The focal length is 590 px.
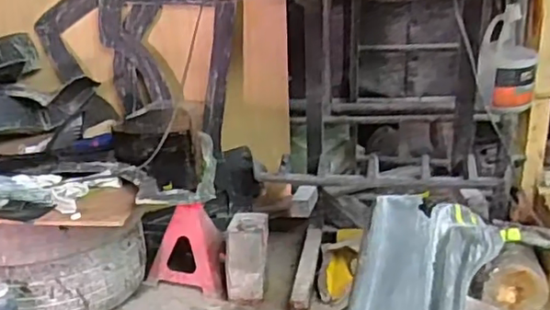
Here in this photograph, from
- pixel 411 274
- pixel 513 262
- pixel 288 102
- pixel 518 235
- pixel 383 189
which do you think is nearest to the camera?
pixel 411 274

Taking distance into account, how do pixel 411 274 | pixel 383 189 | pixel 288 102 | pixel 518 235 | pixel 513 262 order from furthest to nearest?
pixel 288 102 > pixel 383 189 > pixel 513 262 > pixel 518 235 > pixel 411 274

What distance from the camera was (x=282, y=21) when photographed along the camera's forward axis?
7.036 feet

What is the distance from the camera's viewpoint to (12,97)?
6.683 ft

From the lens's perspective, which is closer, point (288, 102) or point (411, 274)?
point (411, 274)

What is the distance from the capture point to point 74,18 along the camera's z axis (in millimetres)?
2158

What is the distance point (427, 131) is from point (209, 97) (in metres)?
1.119

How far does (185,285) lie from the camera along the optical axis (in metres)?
1.882

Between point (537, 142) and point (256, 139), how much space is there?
3.167 ft

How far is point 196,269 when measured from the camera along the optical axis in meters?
1.872

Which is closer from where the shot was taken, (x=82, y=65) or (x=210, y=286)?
(x=210, y=286)

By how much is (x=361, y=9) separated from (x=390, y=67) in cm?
25.4

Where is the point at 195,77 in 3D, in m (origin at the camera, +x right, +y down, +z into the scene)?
(-0.291, -0.274, 2.128)

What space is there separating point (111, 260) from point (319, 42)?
999 millimetres

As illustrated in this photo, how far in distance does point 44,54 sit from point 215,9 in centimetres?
68.7

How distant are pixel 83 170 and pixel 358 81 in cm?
128.5

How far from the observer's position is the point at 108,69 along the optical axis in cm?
216.8

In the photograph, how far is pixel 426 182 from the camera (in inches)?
74.62

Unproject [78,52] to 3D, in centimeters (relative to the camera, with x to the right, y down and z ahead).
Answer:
(-73.2, -38.0, 215.3)

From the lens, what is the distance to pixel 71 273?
158.5 centimetres

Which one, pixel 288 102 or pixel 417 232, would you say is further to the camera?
pixel 288 102

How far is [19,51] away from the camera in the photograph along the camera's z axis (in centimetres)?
211.8

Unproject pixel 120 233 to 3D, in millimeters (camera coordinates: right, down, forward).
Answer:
(-460, 232, 1708)
